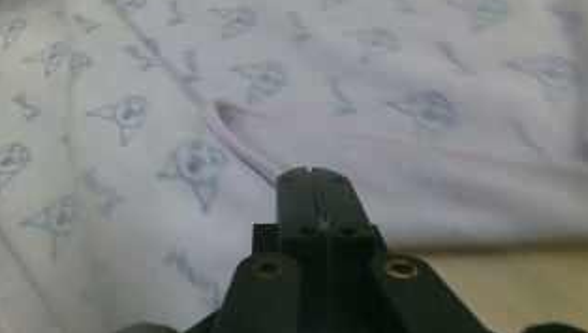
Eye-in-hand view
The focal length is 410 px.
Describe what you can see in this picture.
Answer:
A black gripper with its jaws together is in front of a pale fabric printed with blue cartoon faces and writing, which lies on a light wooden-looking surface.
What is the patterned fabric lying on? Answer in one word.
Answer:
Table
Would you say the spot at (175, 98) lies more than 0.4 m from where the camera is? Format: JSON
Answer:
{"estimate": false}
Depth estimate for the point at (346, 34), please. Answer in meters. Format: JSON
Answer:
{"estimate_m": 0.218}
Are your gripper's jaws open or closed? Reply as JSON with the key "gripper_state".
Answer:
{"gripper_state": "closed"}
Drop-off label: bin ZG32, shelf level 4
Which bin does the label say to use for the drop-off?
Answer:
Bin ZG32
